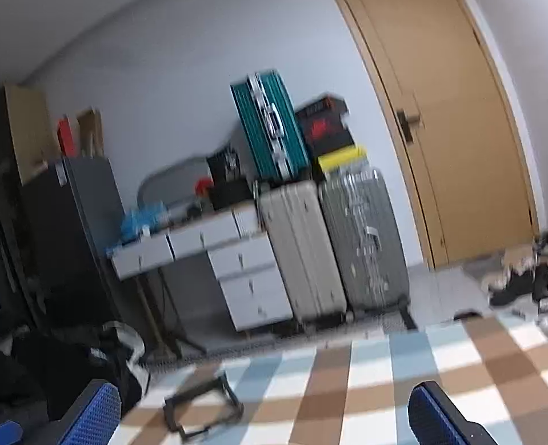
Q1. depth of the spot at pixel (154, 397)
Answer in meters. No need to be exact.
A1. Maybe 0.57 m.

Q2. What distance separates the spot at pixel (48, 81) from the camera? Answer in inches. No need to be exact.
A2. Depth: 98 in.

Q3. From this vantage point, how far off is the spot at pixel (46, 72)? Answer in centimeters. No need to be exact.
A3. 248 cm or so.

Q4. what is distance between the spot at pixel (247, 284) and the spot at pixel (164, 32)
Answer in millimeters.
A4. Looks like 1973 mm.

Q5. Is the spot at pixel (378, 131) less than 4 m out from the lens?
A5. yep

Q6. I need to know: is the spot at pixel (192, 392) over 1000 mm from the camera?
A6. nope

